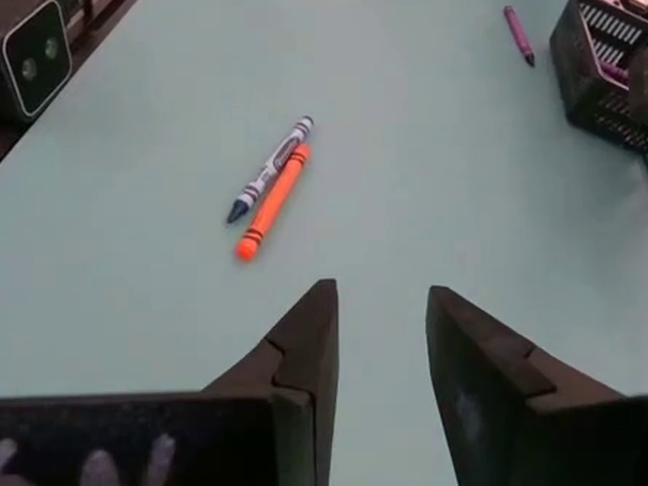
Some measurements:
**need to line the fingers up with the blue crayon seen at 268,172, which way, left or right? Answer in a sentence.**
To center on the blue crayon seen at 268,172, the arm must translate left.

**How far left or right should I steer the arm to line up with the orange crayon seen at 272,204? Roughly is fine. Answer in a sentence.**
Compared with the fingertips, the orange crayon seen at 272,204 sits off to the side by 48 mm left.

**Would the orange crayon seen at 272,204 remain out ahead of the end effector after it moves 300 mm forward?**
no

**Is the blue crayon seen at 268,172 still farther away than 80 mm along the line the tool tip is pointing?**
yes

